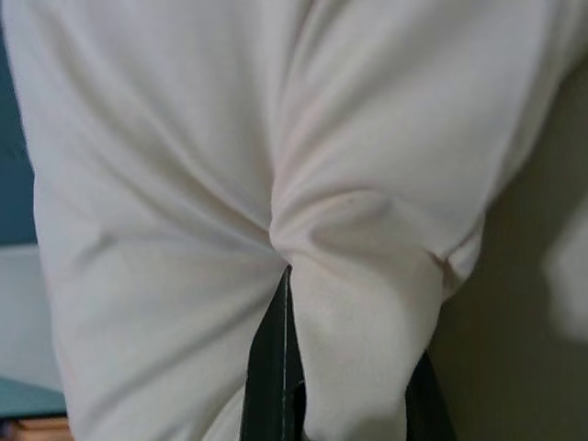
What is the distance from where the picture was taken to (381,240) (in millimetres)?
72

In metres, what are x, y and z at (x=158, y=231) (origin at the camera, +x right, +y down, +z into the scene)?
(-0.037, 0.004, 0.103)

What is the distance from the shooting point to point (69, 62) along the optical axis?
0.310ft

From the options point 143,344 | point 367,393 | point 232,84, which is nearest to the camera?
point 367,393

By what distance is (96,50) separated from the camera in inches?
3.52

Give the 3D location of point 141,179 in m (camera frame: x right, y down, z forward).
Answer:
(-0.040, -0.009, 0.099)

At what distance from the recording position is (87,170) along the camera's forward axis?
0.344 feet

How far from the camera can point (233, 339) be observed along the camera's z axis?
0.335 ft

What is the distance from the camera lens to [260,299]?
0.335 ft

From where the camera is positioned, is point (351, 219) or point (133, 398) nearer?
point (351, 219)

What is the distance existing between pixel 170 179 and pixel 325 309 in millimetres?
55

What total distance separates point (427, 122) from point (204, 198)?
57 millimetres

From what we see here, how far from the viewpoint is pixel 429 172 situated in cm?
7.3

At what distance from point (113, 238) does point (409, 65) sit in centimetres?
9.0

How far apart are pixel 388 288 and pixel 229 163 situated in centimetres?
5.0

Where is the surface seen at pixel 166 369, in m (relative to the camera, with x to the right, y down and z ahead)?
(-0.035, 0.043, 0.104)

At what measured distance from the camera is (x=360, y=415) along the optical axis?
6.1 cm

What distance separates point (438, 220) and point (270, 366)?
4.2cm

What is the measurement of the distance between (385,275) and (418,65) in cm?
3.9

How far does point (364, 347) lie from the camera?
75mm

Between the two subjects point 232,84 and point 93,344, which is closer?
point 232,84

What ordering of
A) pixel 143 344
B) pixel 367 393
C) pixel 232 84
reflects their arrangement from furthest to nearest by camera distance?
pixel 143 344, pixel 232 84, pixel 367 393

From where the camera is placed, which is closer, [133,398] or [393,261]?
[393,261]
